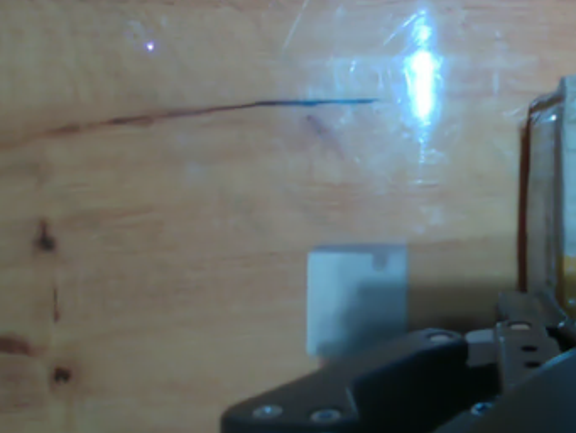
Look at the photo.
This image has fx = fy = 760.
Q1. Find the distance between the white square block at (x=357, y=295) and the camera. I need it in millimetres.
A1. 420 mm

